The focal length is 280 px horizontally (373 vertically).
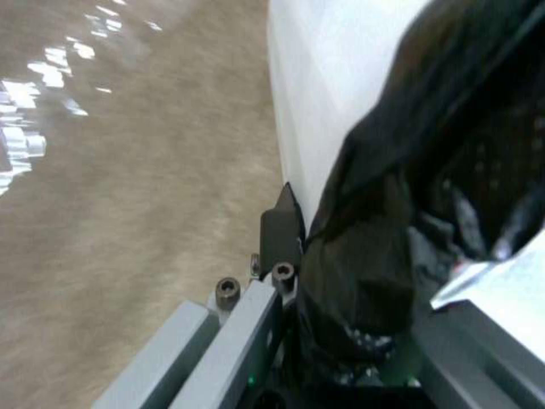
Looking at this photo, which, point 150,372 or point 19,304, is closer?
point 150,372

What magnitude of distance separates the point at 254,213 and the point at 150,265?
134 millimetres

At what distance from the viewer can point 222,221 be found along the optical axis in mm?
344

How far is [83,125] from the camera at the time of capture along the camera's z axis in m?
0.267

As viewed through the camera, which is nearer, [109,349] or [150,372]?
[150,372]

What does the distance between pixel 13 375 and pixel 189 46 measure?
0.953ft

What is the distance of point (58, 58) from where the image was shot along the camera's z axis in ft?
0.839

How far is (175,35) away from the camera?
30.3cm

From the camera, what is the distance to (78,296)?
0.266m

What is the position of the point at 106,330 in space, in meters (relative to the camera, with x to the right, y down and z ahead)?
(-0.169, 0.097, 0.278)

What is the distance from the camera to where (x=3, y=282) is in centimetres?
24.1

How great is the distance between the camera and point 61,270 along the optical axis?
0.854 feet

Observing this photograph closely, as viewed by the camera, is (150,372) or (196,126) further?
(196,126)

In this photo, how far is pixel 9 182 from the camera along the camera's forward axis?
0.242 m

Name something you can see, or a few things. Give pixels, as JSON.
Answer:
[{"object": "white bin wall", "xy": [318, 86]}, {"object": "black liner", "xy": [364, 266]}]

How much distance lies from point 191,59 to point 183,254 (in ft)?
0.551

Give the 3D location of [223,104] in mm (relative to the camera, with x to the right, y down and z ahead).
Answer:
(-61, -92, 343)

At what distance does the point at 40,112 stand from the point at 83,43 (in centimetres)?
6.2
